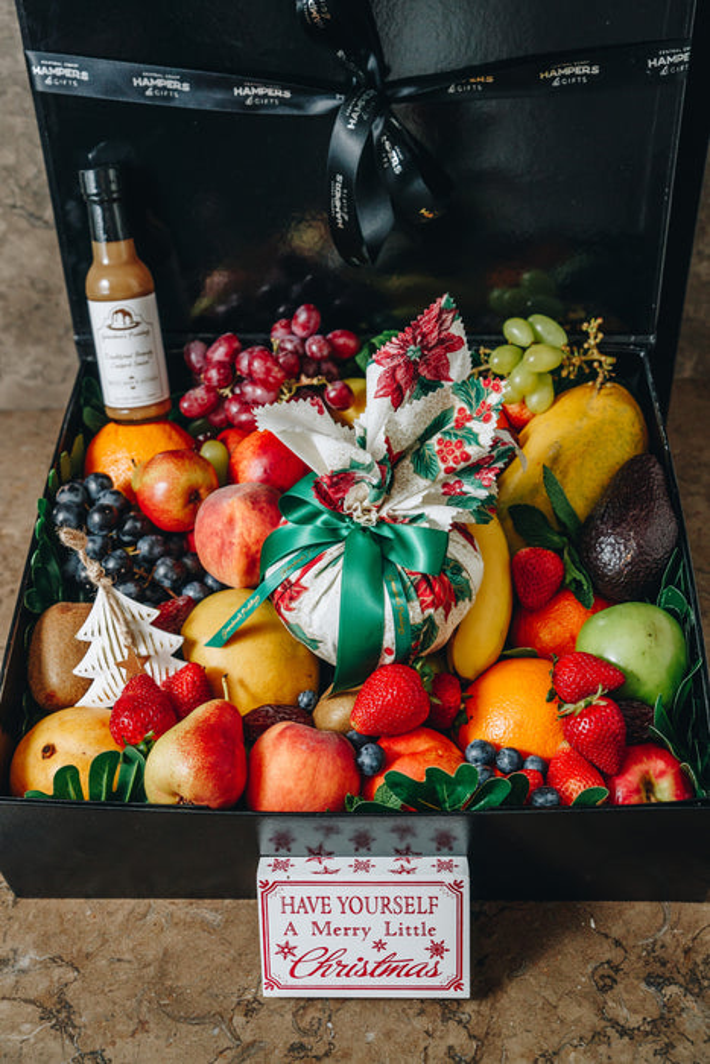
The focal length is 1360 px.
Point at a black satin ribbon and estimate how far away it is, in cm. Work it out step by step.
Location: (364, 110)
Edge pixels: (40, 91), (683, 73)
Size in the image = sqrt((683 - 40)^2 + (91 - 73)^2) = 643 px
Real size: about 46.2 cm
Depth = focal length * real size / size in the image = 1360 * 46.2 / 643 = 97.7 cm
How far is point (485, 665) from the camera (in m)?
0.894
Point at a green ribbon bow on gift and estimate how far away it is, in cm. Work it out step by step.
Location: (359, 576)
Edge pixels: (268, 537), (408, 610)
Size in the image = sqrt((408 - 268)^2 + (610 - 537)^2) = 158 px
Real size: about 9.8 cm
Depth = focal length * real size / size in the image = 1360 * 9.8 / 158 = 84.4 cm
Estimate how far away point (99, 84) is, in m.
0.988
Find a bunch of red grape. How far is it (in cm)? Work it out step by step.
Location: (268, 370)
Edge pixels: (180, 400), (359, 344)
Size in the image = sqrt((359 - 180)^2 + (400 - 344)^2) = 188 px
Real size: about 14.5 cm
Depth = focal length * real size / size in the image = 1360 * 14.5 / 188 = 104.9 cm
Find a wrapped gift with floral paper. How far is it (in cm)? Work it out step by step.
Location: (386, 505)
Edge pixels: (335, 687), (453, 304)
Size in the image = sqrt((453 - 335)^2 + (687 - 304)^2) = 401 px
Real size: about 24.8 cm
Depth = focal length * real size / size in the image = 1360 * 24.8 / 401 = 84.1 cm
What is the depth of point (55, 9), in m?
0.968
